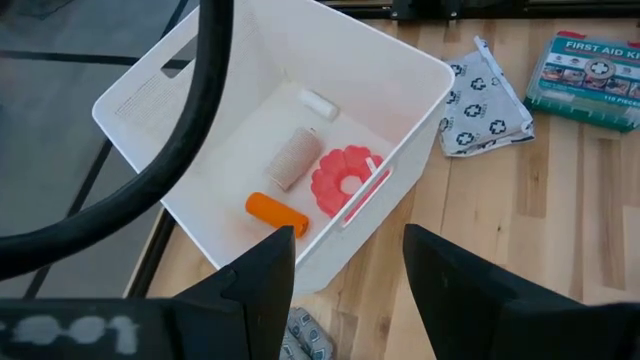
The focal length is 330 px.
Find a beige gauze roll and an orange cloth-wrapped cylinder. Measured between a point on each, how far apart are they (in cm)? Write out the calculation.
Beige gauze roll: at (294, 159), depth ≈ 53.4 cm
Orange cloth-wrapped cylinder: at (263, 206), depth ≈ 51.9 cm
Offset in the image plane ≈ 9.0 cm
Depth offset = 53.4 - 51.9 = 1.5 cm
Total distance = √(offset in the image plane² + depth offset²) = √(9.0² + 1.5²) = 9.1 cm
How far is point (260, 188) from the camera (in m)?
0.56
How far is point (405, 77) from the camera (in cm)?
38.8
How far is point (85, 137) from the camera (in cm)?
200.3
